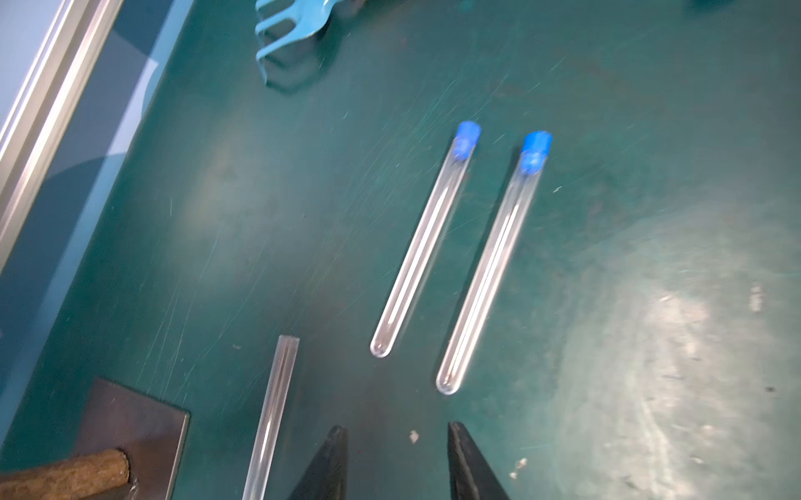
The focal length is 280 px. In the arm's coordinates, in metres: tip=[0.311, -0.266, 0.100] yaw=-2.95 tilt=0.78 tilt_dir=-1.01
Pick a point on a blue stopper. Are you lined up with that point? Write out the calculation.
Blue stopper: pixel (467, 138)
Going straight down, the gripper lands at: (441, 393)
Gap right in the picture ≈ 0.027 m
Gap up in the picture ≈ 0.155 m
Picture right, in the arm's axes = (cos(yaw), sin(yaw)) = (cos(-2.95), sin(-2.95)) = (-0.982, -0.190)
Picture up, in the arm's axes = (-sin(yaw), cos(yaw)) = (0.190, -0.982)
Move = gap right × picture right + gap up × picture up = 0.027 × (-0.982, -0.190) + 0.155 × (0.190, -0.982) = (0.003, -0.157) m
Target = tip + move = (0.311, -0.266) + (0.003, -0.157) = (0.314, -0.423) m
Length of the move = √(0.003² + (-0.157)²) = 0.157 m
Lined up (within 0.02 m)? 0.157 ≥ 0.02, so no
